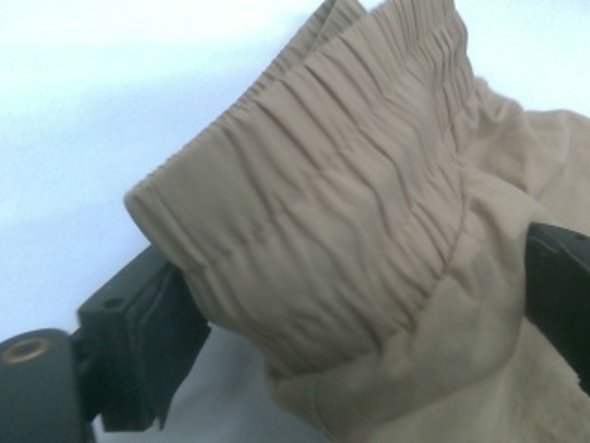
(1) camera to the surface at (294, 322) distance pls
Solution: 79 mm
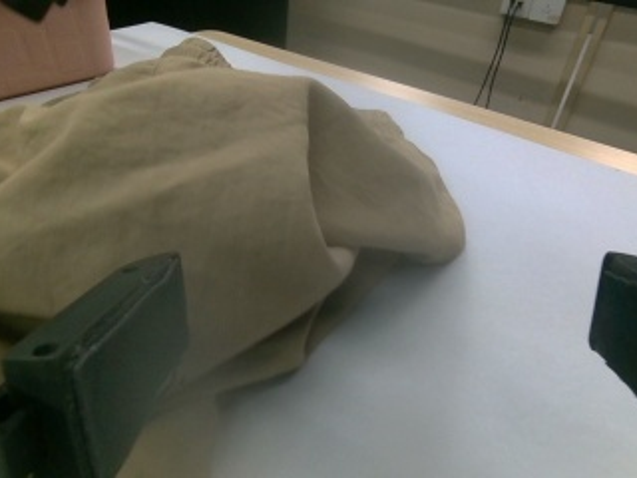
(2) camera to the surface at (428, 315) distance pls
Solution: 209 mm
